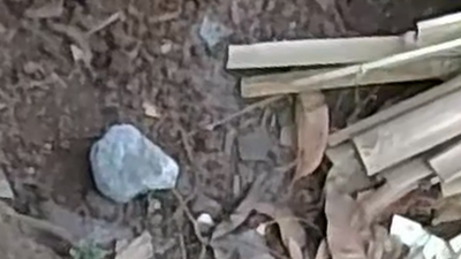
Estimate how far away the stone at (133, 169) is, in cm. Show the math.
Endpoints: (88, 167), (178, 167)
True size ≈ 8.8 cm
Apparent size = 178 − 88 = 90 px
Focal length ≈ 880 px
Distance from the camera = focal length × true size / apparent size = 880 × 8.8 / 90 = 86.0 cm
